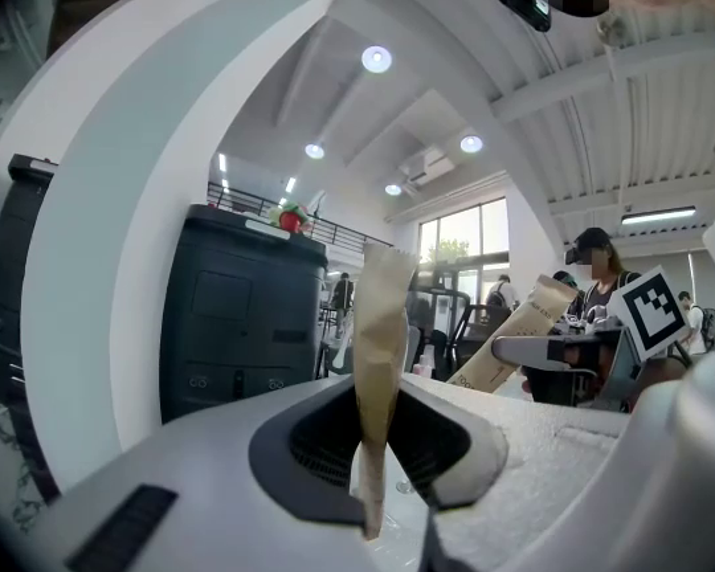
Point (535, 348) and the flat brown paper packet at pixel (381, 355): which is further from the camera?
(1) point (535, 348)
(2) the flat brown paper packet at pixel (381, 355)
1
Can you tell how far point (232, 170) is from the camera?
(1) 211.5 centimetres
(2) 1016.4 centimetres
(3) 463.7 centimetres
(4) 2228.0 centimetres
3
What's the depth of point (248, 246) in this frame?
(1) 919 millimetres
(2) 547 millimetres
2
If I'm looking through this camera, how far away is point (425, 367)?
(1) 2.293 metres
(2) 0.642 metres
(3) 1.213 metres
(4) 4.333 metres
2
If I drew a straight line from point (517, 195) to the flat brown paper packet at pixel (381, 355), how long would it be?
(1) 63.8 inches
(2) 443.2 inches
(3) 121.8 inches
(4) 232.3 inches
4
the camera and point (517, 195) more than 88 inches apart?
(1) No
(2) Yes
2
